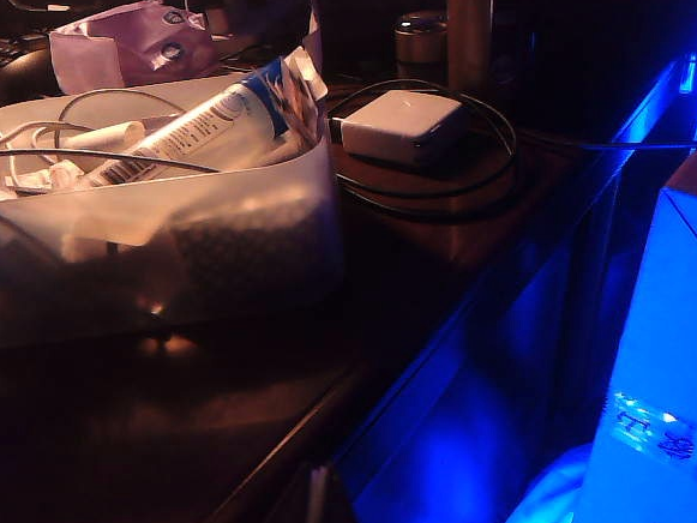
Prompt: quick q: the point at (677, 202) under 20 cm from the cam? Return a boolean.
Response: false

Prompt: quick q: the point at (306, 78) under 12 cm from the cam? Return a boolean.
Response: false

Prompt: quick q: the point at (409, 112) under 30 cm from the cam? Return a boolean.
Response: false

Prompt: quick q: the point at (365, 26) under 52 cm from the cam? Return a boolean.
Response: false

